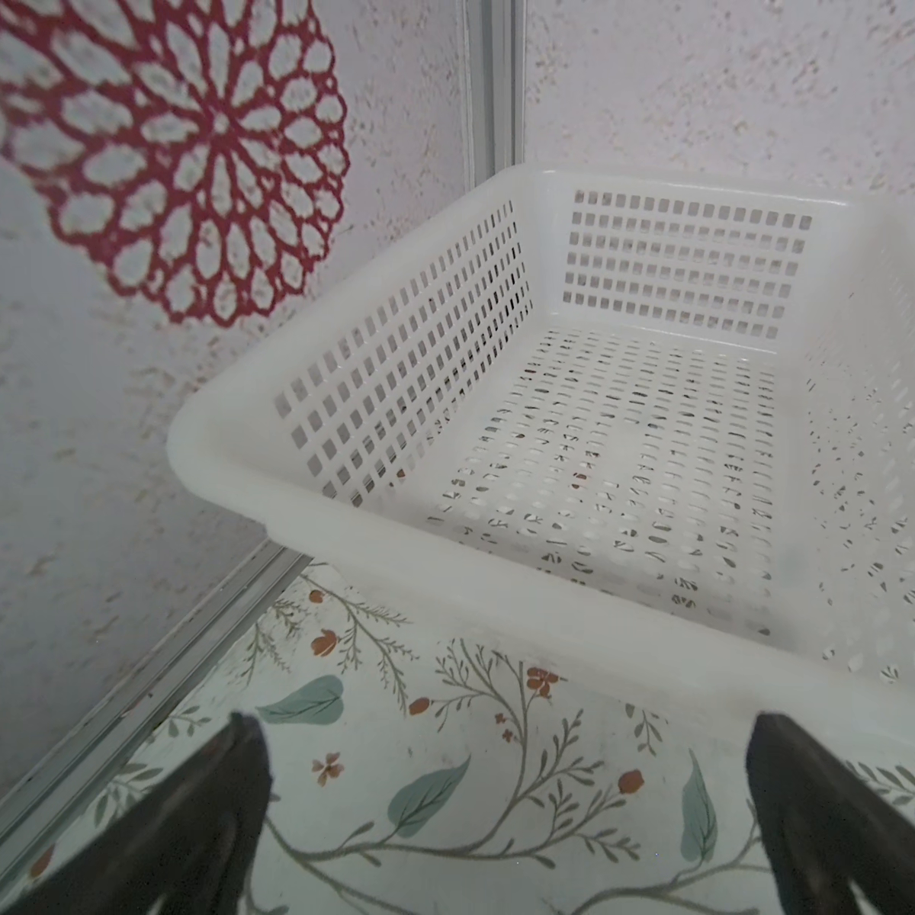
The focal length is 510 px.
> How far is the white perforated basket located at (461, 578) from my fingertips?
4.4 centimetres
